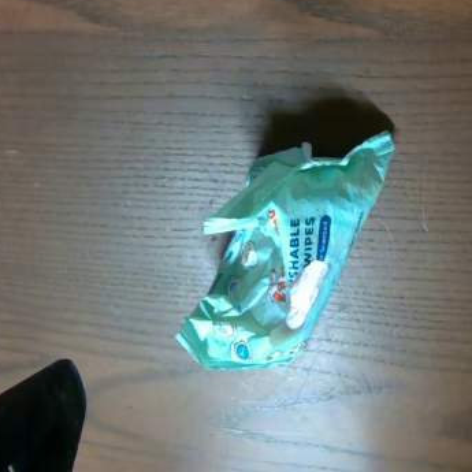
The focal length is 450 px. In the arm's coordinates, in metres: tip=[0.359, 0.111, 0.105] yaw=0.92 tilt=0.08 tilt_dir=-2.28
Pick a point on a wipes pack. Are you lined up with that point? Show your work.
Wipes pack: at (290, 259)
Spot straight below the gripper: (309, 240)
Error right in the picture ~ -0.007 m
Error up in the picture ~ -0.006 m
Picture right, in the arm's axes = (cos(yaw), sin(yaw)) = (cos(0.92), sin(0.92)) = (0.606, 0.796)
Picture up, in the arm's axes = (-sin(yaw), cos(yaw)) = (-0.796, 0.606)
Move = error right * picture right + error up * picture up = -0.007 * (0.606, 0.796) + (-0.006) * (-0.796, 0.606) = (0.001, -0.009) m
New position = tip + move = (0.359, 0.111) + (0.001, -0.009) = (0.360, 0.102) m
Distance to move = sqrt(0.001**2 + (-0.009)**2) = 0.009 m
Lined up (within 0.02 m)? 0.009 < 0.02, so yes
